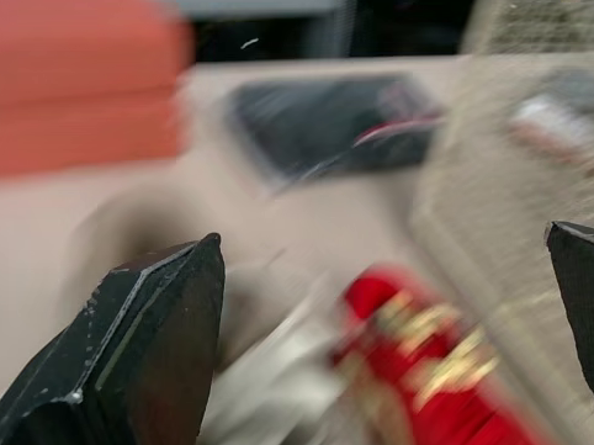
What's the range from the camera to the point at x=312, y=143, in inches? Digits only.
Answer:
16.1
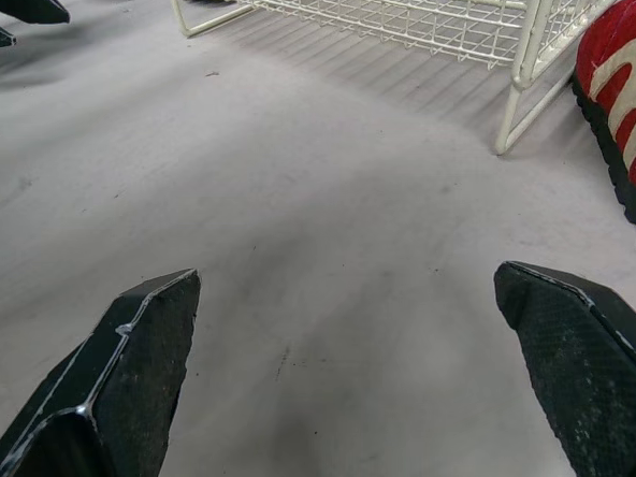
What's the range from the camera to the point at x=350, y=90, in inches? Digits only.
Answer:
8.6
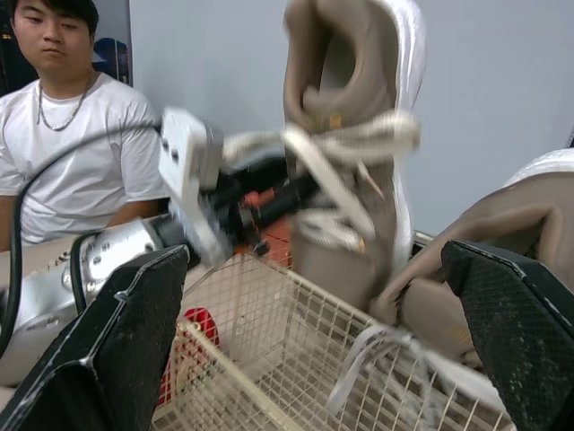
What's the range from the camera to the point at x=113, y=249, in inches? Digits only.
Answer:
8.9
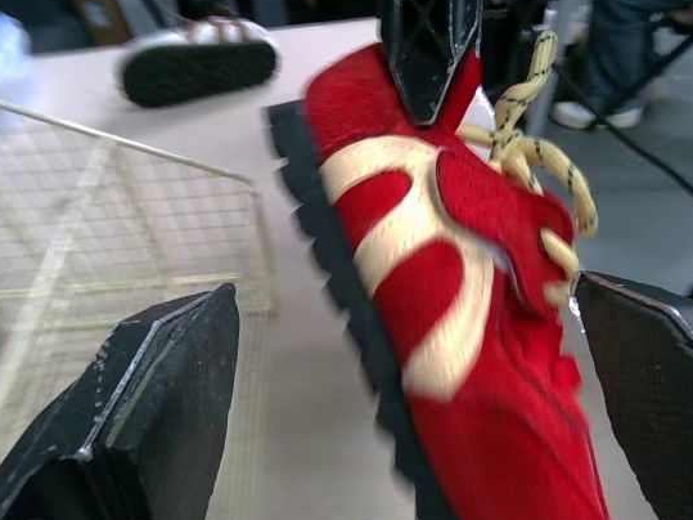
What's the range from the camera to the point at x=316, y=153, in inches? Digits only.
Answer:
5.5
